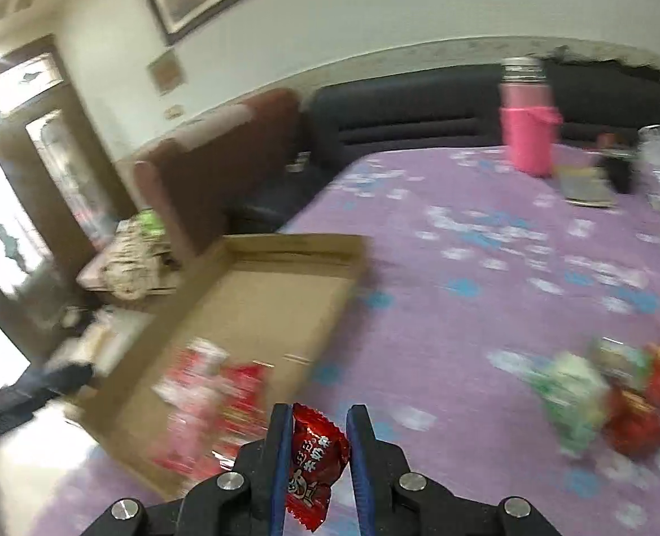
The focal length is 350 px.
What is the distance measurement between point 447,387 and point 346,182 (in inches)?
17.77

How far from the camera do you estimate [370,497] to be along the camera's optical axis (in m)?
0.068

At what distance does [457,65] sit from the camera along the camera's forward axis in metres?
1.328

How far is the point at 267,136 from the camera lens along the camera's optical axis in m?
1.565

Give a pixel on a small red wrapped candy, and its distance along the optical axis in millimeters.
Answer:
(315,460), 101 millimeters

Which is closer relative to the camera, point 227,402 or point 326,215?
point 227,402

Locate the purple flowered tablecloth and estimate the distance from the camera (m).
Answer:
[462,302], 0.297 m

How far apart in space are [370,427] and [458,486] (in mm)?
129

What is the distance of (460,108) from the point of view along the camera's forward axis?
1.245 m

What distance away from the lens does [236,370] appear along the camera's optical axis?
28.3cm

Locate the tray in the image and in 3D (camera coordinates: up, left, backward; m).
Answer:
(298, 251), at (0.020, 0.037, -0.413)

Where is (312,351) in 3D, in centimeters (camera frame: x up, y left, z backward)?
(-7.0, 1.5, -28.6)

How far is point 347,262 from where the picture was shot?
1.261 feet

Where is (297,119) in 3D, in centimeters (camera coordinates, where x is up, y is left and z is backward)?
(80.7, 16.3, -174.6)

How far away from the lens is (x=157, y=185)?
114.7 centimetres

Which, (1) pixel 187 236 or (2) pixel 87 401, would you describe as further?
(1) pixel 187 236

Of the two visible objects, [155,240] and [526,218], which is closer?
[526,218]

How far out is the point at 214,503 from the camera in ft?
0.202

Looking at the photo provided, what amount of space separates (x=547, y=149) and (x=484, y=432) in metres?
0.441

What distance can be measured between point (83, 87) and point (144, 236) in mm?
1935
